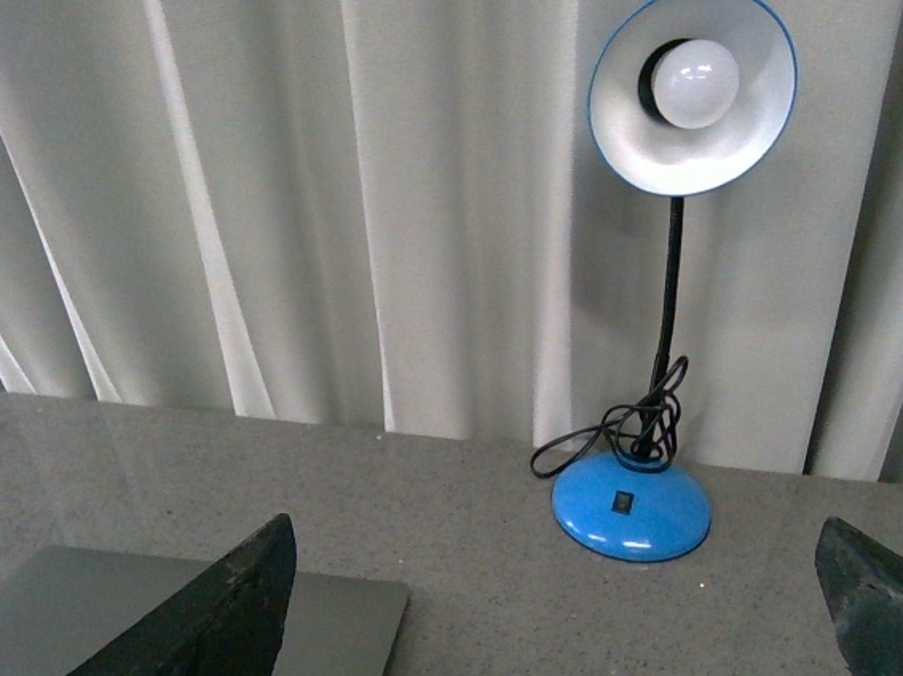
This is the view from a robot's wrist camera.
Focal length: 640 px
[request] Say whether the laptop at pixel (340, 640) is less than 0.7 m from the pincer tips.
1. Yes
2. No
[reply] 1
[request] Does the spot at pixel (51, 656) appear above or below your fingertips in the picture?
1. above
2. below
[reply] 2
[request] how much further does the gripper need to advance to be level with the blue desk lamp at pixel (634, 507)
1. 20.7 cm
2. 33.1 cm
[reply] 2
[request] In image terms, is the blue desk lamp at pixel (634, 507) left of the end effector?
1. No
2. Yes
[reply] 1
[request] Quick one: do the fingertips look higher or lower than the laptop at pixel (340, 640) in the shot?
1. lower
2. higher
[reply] 2
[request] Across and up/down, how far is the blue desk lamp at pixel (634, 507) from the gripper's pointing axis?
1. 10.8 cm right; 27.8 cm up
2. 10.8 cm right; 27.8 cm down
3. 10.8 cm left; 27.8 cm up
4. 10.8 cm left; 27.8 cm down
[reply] 2
